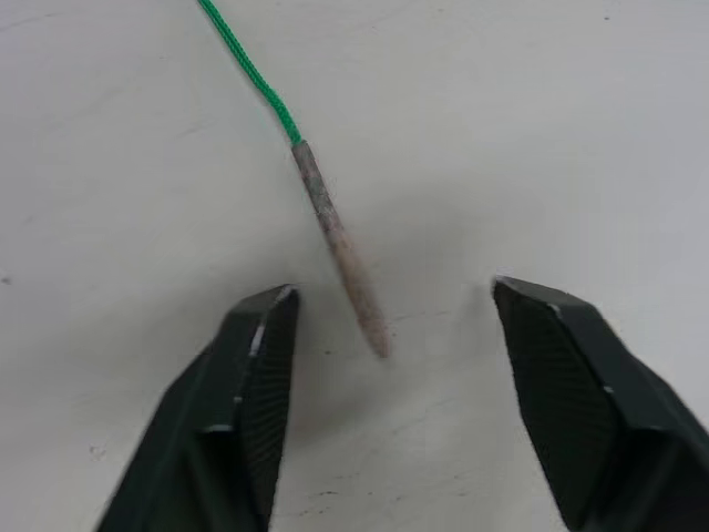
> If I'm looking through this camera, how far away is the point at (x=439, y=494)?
4.0 inches.
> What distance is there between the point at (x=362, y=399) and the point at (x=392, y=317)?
It comes to 0.8 inches.
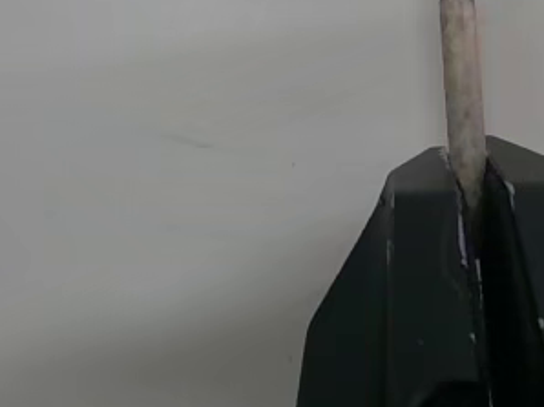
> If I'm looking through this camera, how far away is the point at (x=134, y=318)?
4.1 inches.
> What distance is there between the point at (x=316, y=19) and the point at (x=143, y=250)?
It comes to 1.7 inches.
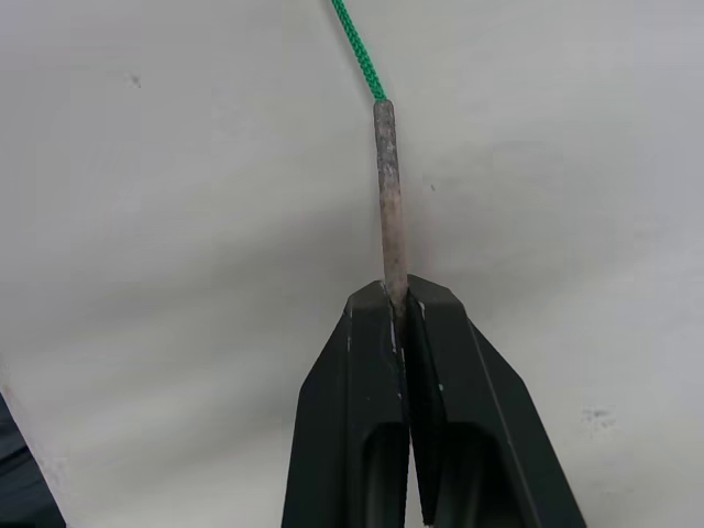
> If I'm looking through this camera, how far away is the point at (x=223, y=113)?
4.2 inches.
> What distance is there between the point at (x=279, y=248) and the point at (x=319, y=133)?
It comes to 1.2 inches.
